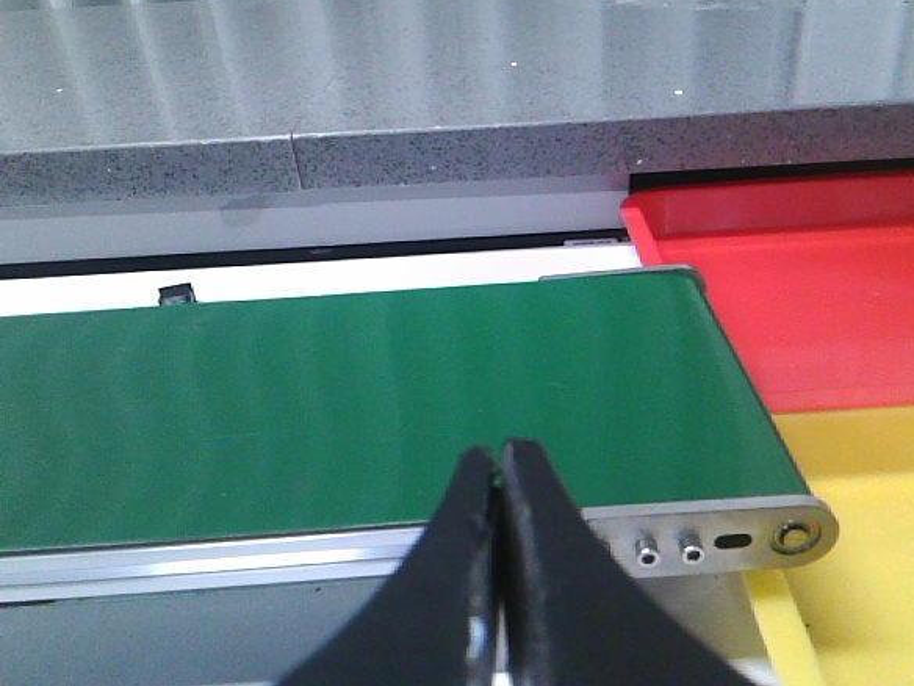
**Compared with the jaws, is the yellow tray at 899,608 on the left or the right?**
Right

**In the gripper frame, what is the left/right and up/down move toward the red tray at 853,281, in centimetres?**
Right by 21.7 centimetres, then down by 9.1 centimetres

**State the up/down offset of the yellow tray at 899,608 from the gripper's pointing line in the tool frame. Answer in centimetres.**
Down by 13.4 centimetres

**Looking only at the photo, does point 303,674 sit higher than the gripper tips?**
No

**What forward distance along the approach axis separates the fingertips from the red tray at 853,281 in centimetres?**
35.9 centimetres

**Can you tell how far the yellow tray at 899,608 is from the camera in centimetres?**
28.1 centimetres

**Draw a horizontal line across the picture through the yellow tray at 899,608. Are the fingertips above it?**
Yes

